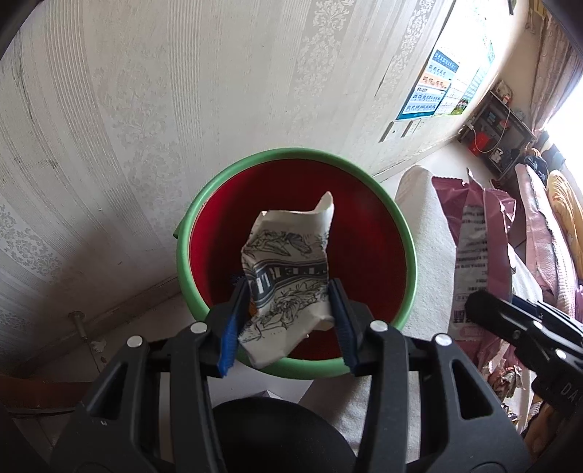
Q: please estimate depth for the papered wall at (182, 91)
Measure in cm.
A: 20.1
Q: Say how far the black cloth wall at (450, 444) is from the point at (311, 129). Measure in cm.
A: Not in frame.
